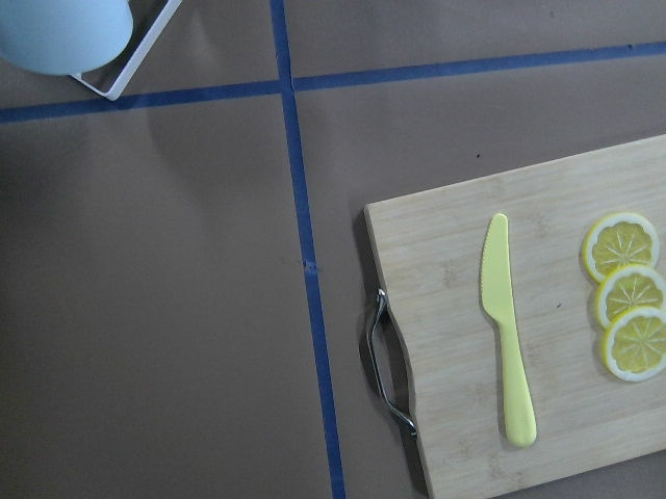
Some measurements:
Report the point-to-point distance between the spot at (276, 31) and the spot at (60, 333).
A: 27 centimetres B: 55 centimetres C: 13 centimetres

A

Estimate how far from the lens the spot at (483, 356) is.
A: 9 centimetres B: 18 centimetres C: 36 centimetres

C

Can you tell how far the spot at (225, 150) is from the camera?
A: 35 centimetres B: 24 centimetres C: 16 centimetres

A

